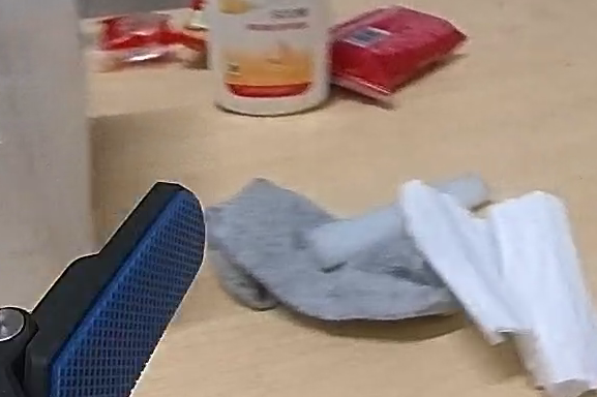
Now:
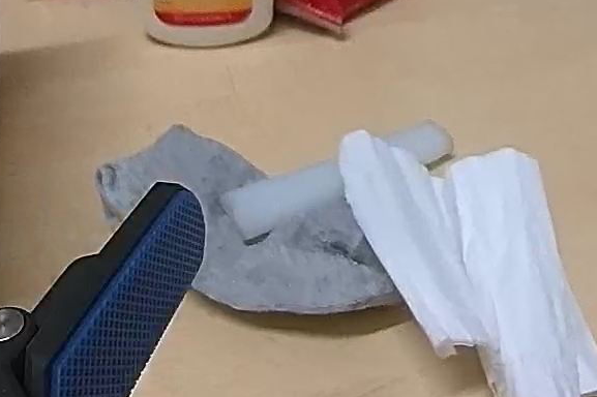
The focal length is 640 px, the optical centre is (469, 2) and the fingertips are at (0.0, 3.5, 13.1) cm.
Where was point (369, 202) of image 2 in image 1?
[428, 232]
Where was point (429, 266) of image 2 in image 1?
[479, 276]
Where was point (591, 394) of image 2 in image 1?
out of view
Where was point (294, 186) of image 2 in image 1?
[363, 225]
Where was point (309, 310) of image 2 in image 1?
[383, 317]
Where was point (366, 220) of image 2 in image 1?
[426, 246]
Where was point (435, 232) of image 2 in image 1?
[481, 255]
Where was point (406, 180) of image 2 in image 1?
[455, 217]
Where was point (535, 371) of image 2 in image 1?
[566, 357]
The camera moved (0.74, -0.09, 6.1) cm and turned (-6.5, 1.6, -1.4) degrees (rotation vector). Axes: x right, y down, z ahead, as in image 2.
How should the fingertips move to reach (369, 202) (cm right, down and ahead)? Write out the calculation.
Same point in image 1: (428, 232)
Lens distortion: too large to triangulate
Estimated depth ≈ 22.0 cm
Right of the camera ≈ -3.6 cm
Down from the camera ≈ 7.2 cm
Offset = (right, down, depth) - fingertips = (-3.6, 7.2, 22.0) - (0.0, 3.5, 13.1) = (-3.6, 3.7, 8.9) cm
Between the fingers? no
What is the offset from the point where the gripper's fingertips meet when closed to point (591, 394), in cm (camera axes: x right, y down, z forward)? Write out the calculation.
Same point in image 1: out of view, so can't triangulate
Estimated depth ≈ 17.7 cm
Right of the camera ≈ 4.0 cm
Down from the camera ≈ 12.8 cm
Offset = (right, down, depth) - fingertips = (4.0, 12.8, 17.7) - (0.0, 3.5, 13.1) = (4.0, 9.3, 4.6) cm
Between the fingers? no
